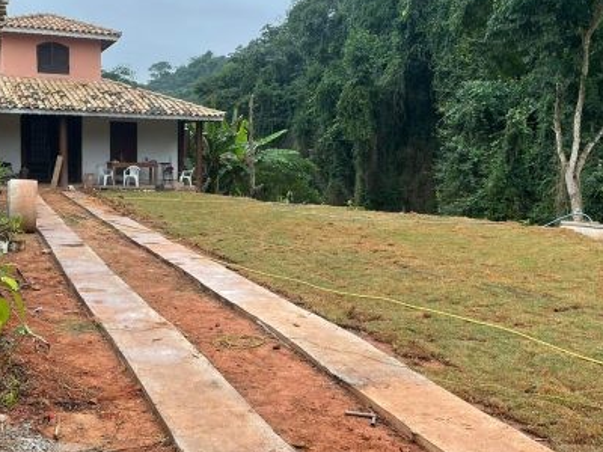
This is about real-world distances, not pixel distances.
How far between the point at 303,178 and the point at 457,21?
11972mm

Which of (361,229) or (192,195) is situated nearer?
(361,229)

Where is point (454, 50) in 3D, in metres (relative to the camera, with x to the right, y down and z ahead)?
(5.57, -6.43, 26.48)

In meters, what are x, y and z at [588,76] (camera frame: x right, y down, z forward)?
(6.45, -3.38, 16.48)

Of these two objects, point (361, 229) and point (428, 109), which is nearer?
point (361, 229)

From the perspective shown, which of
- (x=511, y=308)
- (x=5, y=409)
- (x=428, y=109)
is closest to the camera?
(x=5, y=409)

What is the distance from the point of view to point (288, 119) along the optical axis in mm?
39647

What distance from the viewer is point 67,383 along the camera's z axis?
4.41 m

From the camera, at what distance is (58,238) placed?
10433 millimetres

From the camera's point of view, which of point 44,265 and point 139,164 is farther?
point 139,164

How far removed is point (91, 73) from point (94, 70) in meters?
0.17

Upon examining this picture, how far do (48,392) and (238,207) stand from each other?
12.6 metres

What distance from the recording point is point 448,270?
885 centimetres

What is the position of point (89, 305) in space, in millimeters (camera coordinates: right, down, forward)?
(-1966, 734, 6406)

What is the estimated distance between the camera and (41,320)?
5.91m

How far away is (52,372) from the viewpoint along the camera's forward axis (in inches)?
179

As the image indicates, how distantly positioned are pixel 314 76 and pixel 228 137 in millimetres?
13149

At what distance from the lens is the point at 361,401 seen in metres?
4.37

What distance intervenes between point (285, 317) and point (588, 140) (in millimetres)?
13957

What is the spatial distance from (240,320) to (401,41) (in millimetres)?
25506

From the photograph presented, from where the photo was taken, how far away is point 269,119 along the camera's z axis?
3985 centimetres

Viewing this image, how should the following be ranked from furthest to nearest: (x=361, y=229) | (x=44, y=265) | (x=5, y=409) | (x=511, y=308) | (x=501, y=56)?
(x=501, y=56)
(x=361, y=229)
(x=44, y=265)
(x=511, y=308)
(x=5, y=409)

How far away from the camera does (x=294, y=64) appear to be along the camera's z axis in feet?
135
